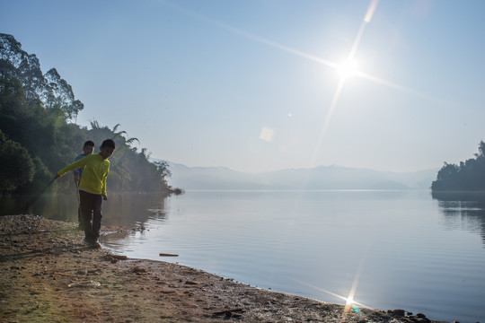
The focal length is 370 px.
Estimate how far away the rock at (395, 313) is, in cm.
598.8
